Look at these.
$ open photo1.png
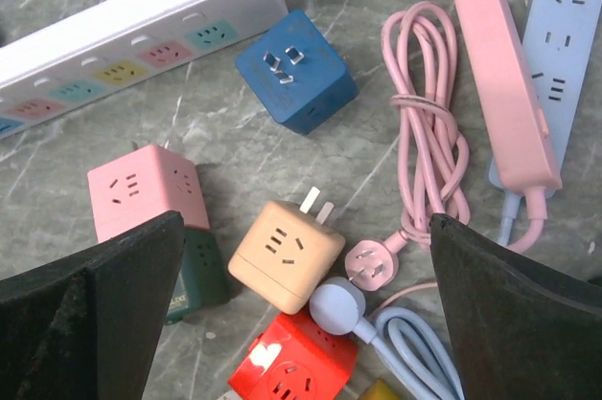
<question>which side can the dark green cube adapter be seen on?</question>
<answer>Left.</answer>
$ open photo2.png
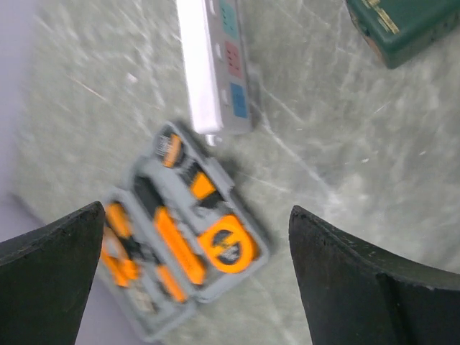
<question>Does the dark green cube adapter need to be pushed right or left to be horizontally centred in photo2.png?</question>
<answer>Left.</answer>
